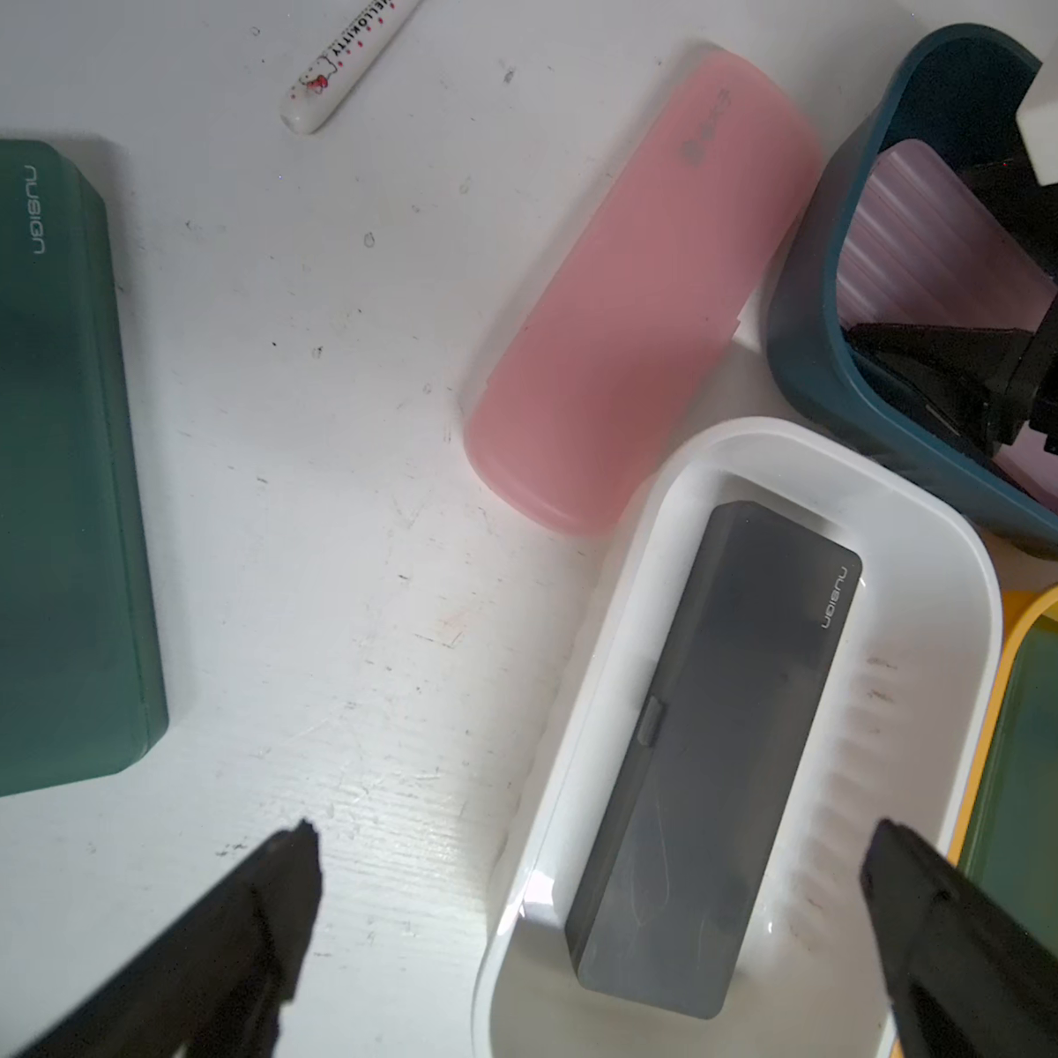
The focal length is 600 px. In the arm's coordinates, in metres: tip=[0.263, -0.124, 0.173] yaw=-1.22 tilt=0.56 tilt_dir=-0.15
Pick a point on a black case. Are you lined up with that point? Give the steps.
Black case: at (718, 761)
Spot straight below the gripper: (482, 650)
Gap right in the picture ≈ 0.095 m
Gap up in the picture ≈ -0.043 m
Picture right, in the arm's axes = (cos(yaw), sin(yaw)) = (cos(-1.22), sin(-1.22)) = (0.344, -0.939)
Picture up, in the arm's axes = (-sin(yaw), cos(yaw)) = (0.939, 0.344)
Move = gap right × picture right + gap up × picture up = 0.095 × (0.344, -0.939) + (-0.043) × (0.939, 0.344) = (-0.008, -0.104) m
New position = tip + move = (0.263, -0.124) + (-0.008, -0.104) = (0.255, -0.228) m
Length of the move = √((-0.008)² + (-0.104)²) = 0.104 m
Lined up (within 0.02 m)? 0.104 ≥ 0.02, so no
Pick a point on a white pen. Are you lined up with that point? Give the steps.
White pen: at (342, 63)
Spot straight below the gripper: (482, 650)
Gap right in the picture ≈ -0.054 m
Gap up in the picture ≈ 0.219 m
Picture right, in the arm's axes = (cos(yaw), sin(yaw)) = (cos(-1.22), sin(-1.22)) = (0.344, -0.939)
Picture up, in the arm's axes = (-sin(yaw), cos(yaw)) = (0.939, 0.344)
Move = gap right × picture right + gap up × picture up = -0.054 × (0.344, -0.939) + 0.219 × (0.939, 0.344) = (0.187, 0.126) m
New position = tip + move = (0.263, -0.124) + (0.187, 0.126) = (0.450, 0.002) m
Length of the move = √(0.187² + 0.126²) = 0.225 m
Lined up (within 0.02 m)? 0.225 ≥ 0.02, so no
